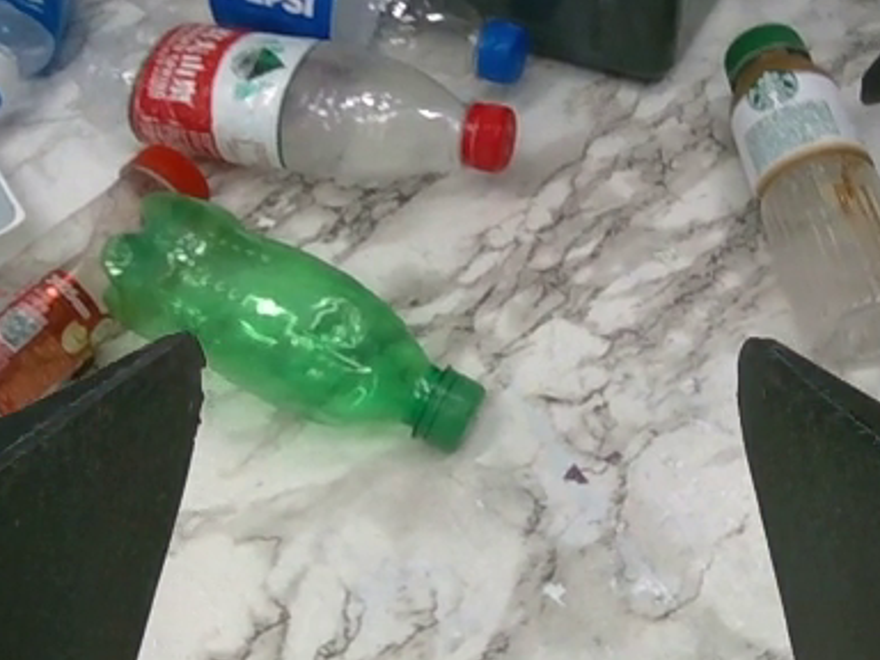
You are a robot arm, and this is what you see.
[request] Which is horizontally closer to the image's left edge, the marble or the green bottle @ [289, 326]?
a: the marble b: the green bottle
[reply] b: the green bottle
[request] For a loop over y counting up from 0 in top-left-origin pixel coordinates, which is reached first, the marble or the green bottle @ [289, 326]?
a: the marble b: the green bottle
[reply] b: the green bottle
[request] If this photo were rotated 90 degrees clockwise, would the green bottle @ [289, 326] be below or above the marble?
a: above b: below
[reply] a: above
